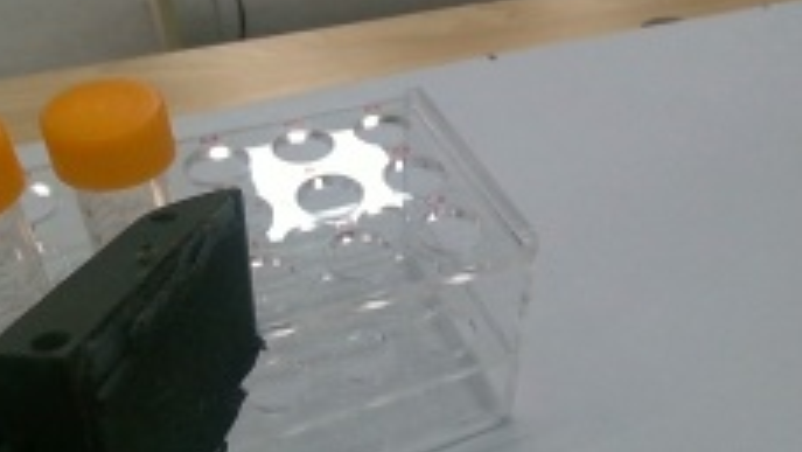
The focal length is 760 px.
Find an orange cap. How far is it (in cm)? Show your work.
Location: (106, 127)
Opposite edges: (94, 81), (121, 187)
Apparent size = sqrt((121 - 94)^2 + (187 - 81)^2) = 109 px
Actual size ≈ 2.0 cm
Depth = focal length * actual size / apparent size = 760 * 2.0 / 109 = 13.9 cm
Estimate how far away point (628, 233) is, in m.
0.306
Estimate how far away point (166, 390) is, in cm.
7.4
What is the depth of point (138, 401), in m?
0.069
